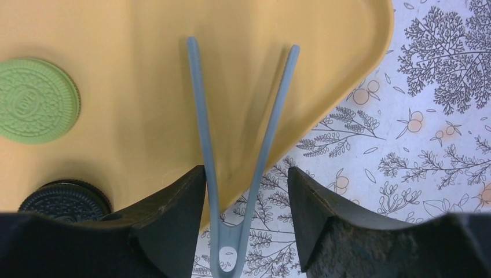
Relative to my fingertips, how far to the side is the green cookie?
My estimate is 10.8 centimetres to the left.

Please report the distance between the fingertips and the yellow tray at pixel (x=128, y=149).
It's 7.1 centimetres.

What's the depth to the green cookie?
Looks like 13.0 centimetres.

